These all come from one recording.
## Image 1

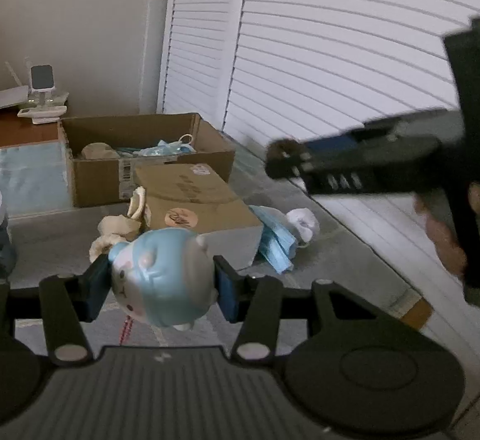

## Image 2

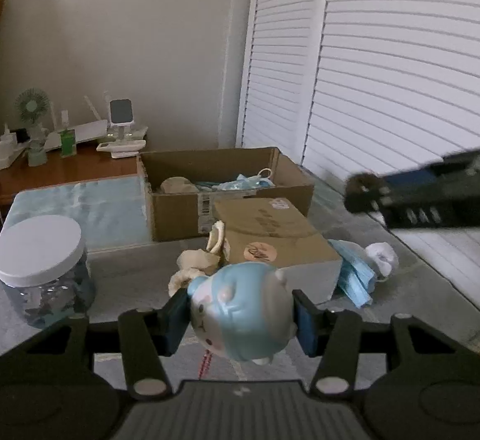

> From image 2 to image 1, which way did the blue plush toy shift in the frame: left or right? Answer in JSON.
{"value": "left"}
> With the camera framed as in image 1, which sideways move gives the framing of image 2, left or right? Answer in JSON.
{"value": "left"}
